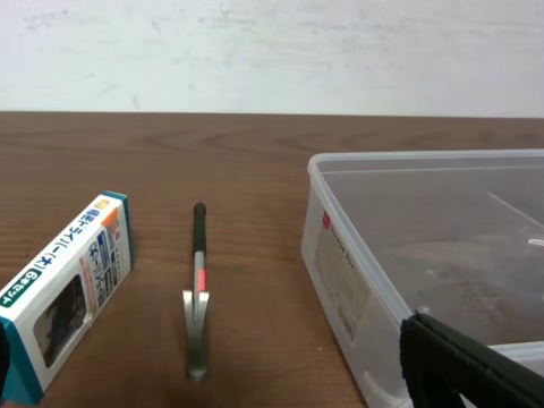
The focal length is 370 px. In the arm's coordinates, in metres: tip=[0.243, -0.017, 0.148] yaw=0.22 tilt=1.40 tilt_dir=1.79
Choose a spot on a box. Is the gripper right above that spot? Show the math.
Box: at (48, 305)
Where the gripper would land: below the picture
Gap right in the picture ≈ -0.093 m
Gap up in the picture ≈ 0.081 m
Picture right, in the arm's axes = (cos(yaw), sin(yaw)) = (cos(0.22), sin(0.22)) = (0.976, 0.218)
Picture up, in the arm's axes = (-sin(yaw), cos(yaw)) = (-0.218, 0.976)
Move = gap right × picture right + gap up × picture up = -0.093 × (0.976, 0.218) + 0.081 × (-0.218, 0.976) = (-0.108, 0.059) m
New position = tip + move = (0.243, -0.017) + (-0.108, 0.059) = (0.135, 0.042) m
Distance to move = √((-0.108)² + 0.059²) = 0.123 m
Lined up (within 0.02 m)? 0.123 ≥ 0.02, so no
